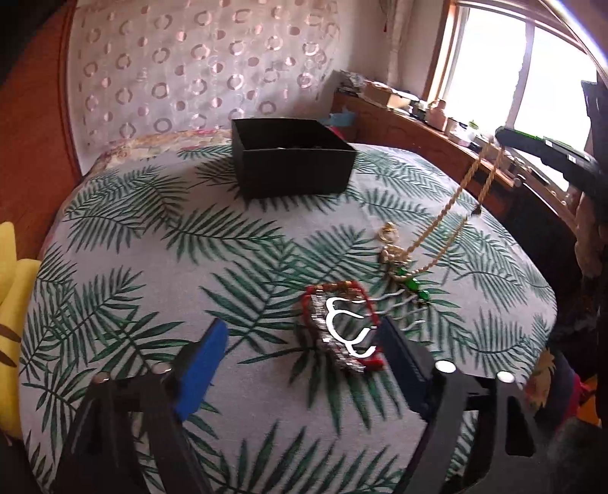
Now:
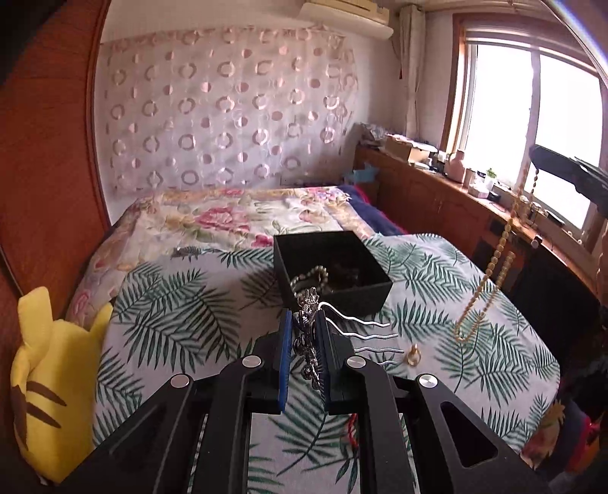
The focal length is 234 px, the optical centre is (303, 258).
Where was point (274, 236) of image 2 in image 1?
[232, 120]
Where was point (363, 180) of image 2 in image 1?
[340, 124]
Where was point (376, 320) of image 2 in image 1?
[342, 199]
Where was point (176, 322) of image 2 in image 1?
[122, 207]
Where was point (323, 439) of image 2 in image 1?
[270, 318]
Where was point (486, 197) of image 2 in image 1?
[468, 145]
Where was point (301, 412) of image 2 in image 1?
[243, 280]
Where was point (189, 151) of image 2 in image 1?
[162, 99]
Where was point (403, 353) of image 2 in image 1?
[375, 230]
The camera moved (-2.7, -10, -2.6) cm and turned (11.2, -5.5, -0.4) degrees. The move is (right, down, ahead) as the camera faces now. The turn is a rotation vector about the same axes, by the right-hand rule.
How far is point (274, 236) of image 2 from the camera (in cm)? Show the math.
Match in image 1: (232, 120)
Lens distortion: too large to triangulate
Depth by eye: about 33.1 cm
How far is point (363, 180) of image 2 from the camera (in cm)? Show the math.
Match in image 1: (340, 124)
Lens distortion: too large to triangulate
Depth by eye: about 186.1 cm
